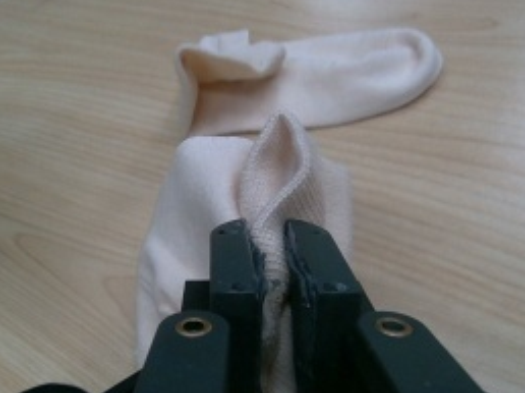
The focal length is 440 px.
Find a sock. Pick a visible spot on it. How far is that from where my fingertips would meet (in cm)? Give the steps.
Where the fingertips would meet: pixel (265, 267), depth: about 11.2 cm
Sock: pixel (338, 78), depth: about 21.3 cm
Ahead = object depth - fingertip depth = 21.3 - 11.2 = 10.1 cm
Right of the fingertips: about 4.4 cm
Down from the fingertips: about -8.4 cm
Total distance = sqrt(ahead^2 + right^2 + down^2) = sqrt(10.1^2 + 4.4^2 + (-8.4)^2) = 13.9 cm
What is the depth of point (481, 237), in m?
0.16
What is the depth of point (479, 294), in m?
0.15
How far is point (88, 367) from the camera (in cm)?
16.2
